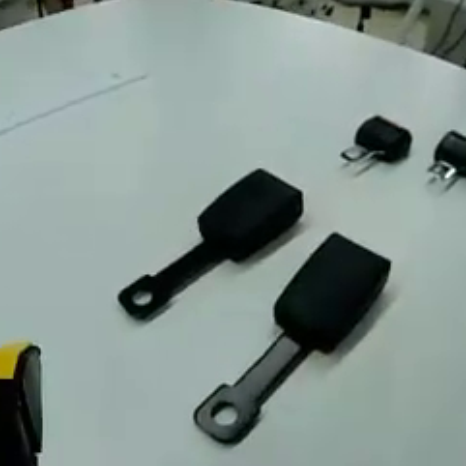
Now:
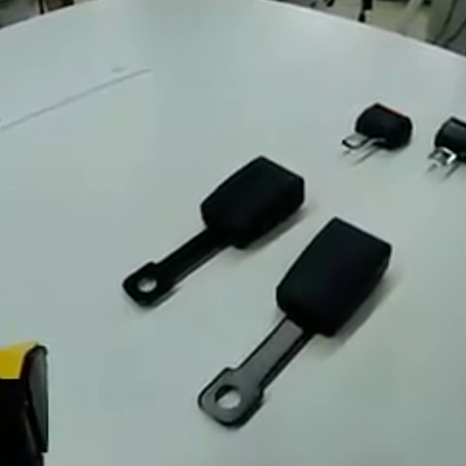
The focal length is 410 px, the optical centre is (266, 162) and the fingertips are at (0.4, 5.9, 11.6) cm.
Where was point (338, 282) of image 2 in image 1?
[336, 297]
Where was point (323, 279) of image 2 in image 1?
[321, 294]
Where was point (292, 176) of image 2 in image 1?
[291, 189]
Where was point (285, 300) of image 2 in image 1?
[282, 316]
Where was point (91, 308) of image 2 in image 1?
[87, 317]
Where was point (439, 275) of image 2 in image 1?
[437, 290]
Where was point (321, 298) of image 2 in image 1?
[319, 314]
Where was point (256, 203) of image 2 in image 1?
[253, 216]
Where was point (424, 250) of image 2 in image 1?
[422, 265]
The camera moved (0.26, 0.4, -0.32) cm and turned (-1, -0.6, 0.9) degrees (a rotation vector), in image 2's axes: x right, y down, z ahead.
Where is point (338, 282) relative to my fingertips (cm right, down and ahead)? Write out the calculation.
Match in image 1: (336, 297)
Lens distortion: small
With the camera's turn undone = (336, 297) rotated by (1, 0.6, -0.9) degrees = (342, 288)
Disparity in y = 288 − 282 = 6 px, too small to triangulate
Depth by eye ≈ 24.5 cm
Right of the camera ≈ 4.5 cm
Down from the camera ≈ 7.5 cm
Offset = (right, down, depth) − fingertips = (4.5, 7.5, 24.5) − (0.4, 5.9, 11.6) = (4.1, 1.6, 12.9) cm
If I closed now, would that point be between the fingertips? no
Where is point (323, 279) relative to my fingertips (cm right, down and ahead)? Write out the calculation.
Match in image 1: (321, 294)
Lens distortion: small
With the camera's turn undone = (321, 294) rotated by (1, 0.6, -0.9) degrees = (327, 285)
Disparity in y = 285 − 279 = 6 px, too small to triangulate
Depth by eye ≈ 24.6 cm
Right of the camera ≈ 3.6 cm
Down from the camera ≈ 7.3 cm
Offset = (right, down, depth) − fingertips = (3.6, 7.3, 24.6) − (0.4, 5.9, 11.6) = (3.2, 1.4, 13.0) cm
If I closed now, would that point be between the fingertips? no
